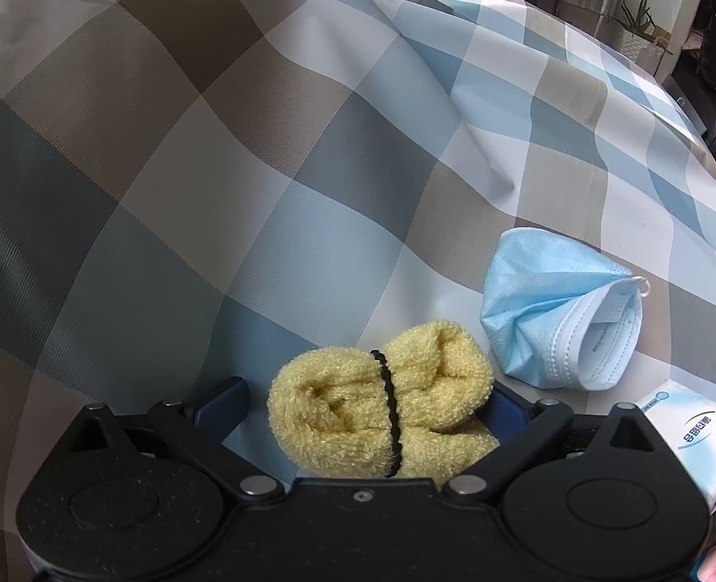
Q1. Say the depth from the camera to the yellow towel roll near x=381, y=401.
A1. Approx. 11.2 centimetres.

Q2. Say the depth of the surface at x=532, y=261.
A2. Approx. 14.8 centimetres.

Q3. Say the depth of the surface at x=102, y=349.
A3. Approx. 9.3 centimetres.

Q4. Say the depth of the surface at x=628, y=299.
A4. Approx. 13.4 centimetres.

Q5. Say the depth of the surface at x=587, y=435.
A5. Approx. 7.8 centimetres.

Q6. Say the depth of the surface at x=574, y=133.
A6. Approx. 21.9 centimetres.

